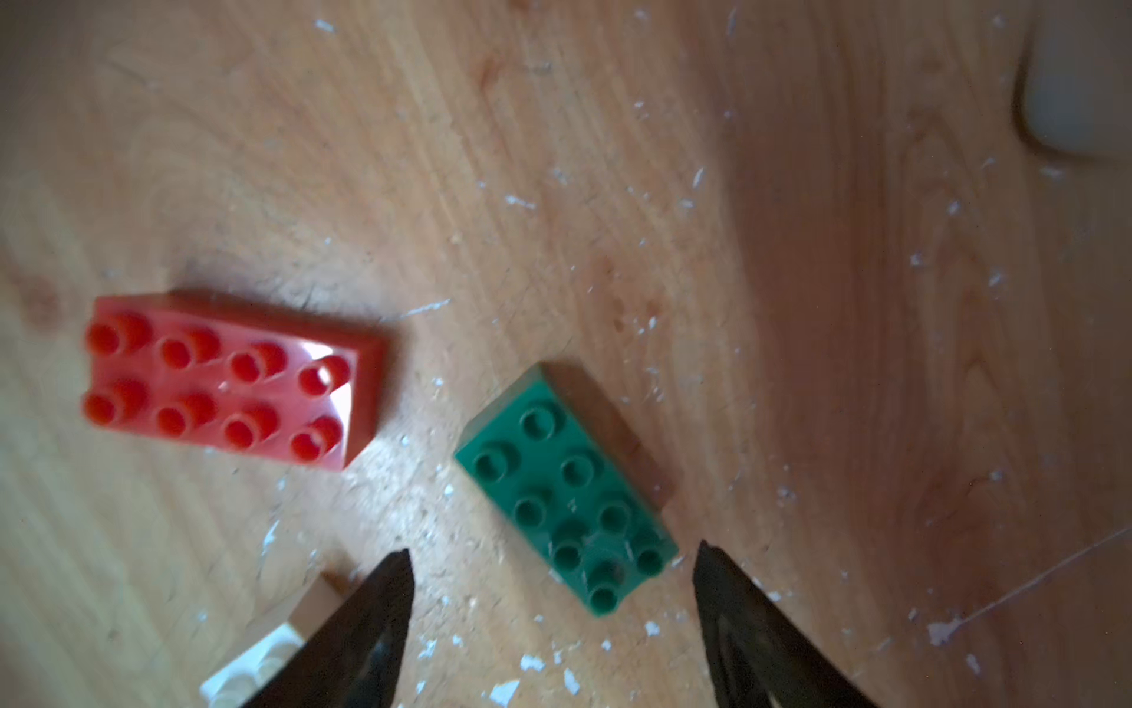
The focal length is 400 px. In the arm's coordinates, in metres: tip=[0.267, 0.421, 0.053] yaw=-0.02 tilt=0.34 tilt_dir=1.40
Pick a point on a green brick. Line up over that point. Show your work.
Green brick: at (563, 489)
Spot straight below the gripper: (554, 540)
Gap right in the picture ≈ 0.003 m
Gap up in the picture ≈ 0.013 m
Picture right, in the arm's axes = (cos(yaw), sin(yaw)) = (cos(-0.02), sin(-0.02)) = (1.000, -0.020)
Picture up, in the arm's axes = (-sin(yaw), cos(yaw)) = (0.020, 1.000)
Move = gap right · picture right + gap up · picture up = 0.003 · (1.000, -0.020) + 0.013 · (0.020, 1.000) = (0.003, 0.013) m
Goal = tip + move = (0.267, 0.421) + (0.003, 0.013) = (0.270, 0.434) m
Distance to move = √(0.003² + 0.013²) = 0.013 m
Lined up before the move (within 0.02 m)? 0.013 < 0.02, so yes
